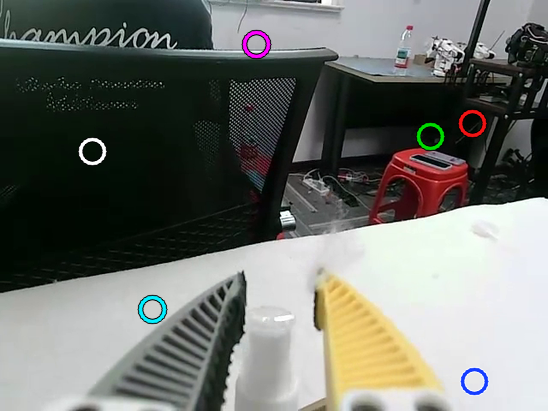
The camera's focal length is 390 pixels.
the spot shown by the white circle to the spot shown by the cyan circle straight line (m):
0.22
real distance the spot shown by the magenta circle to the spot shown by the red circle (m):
1.09
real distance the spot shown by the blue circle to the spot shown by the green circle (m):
1.97
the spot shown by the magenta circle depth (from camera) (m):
1.91
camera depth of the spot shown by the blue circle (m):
0.29
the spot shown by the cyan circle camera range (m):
0.33
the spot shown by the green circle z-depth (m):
2.07
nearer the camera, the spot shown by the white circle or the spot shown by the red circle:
spot shown by the white circle
